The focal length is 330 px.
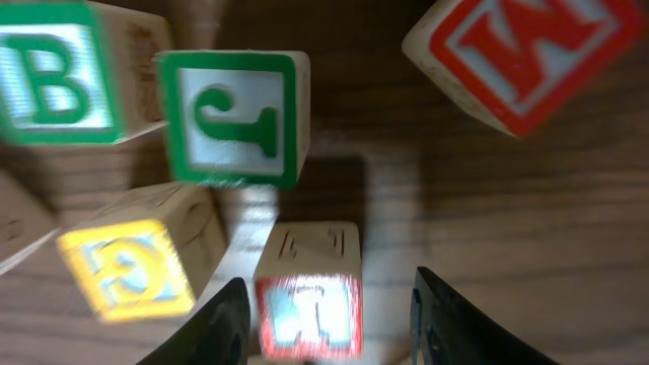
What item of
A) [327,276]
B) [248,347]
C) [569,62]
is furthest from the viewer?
[248,347]

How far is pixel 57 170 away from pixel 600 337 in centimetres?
21.1

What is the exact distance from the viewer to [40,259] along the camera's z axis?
12.9 cm

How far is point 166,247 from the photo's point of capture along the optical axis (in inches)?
3.40

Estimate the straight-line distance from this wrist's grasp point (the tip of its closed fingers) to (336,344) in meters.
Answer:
0.013

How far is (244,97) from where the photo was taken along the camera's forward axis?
0.071 metres

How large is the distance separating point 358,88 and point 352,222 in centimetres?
4.5

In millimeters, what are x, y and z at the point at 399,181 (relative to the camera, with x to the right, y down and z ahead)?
(25, 0, 108)

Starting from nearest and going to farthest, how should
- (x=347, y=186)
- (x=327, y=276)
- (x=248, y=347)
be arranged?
1. (x=327, y=276)
2. (x=347, y=186)
3. (x=248, y=347)

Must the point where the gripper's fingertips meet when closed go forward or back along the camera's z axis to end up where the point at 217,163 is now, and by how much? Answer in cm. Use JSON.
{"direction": "back", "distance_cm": 1.8}

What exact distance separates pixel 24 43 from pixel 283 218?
0.080m

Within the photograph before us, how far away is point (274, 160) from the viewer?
2.98 inches

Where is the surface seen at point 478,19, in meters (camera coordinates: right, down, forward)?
(0.030, -0.031, 0.062)

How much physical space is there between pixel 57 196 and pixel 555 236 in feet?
0.580

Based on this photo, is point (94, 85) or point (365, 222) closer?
point (94, 85)

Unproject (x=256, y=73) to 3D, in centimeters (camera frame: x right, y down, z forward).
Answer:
(-1.4, -2.3, 6.9)

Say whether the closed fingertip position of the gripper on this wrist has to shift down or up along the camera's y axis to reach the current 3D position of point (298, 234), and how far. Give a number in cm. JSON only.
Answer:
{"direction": "up", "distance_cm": 1.7}

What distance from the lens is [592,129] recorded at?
9.8 centimetres

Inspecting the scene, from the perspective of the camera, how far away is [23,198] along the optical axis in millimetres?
116

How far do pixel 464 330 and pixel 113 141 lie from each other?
0.282 ft

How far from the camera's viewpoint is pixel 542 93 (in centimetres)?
6.6

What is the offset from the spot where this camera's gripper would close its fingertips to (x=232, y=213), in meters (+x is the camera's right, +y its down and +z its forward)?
(-0.031, -0.023, 0.021)

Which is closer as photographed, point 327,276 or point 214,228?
point 327,276

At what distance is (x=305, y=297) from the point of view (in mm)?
90

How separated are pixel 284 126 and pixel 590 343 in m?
0.146

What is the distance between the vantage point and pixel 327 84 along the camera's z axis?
9.8 centimetres

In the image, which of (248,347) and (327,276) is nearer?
(327,276)
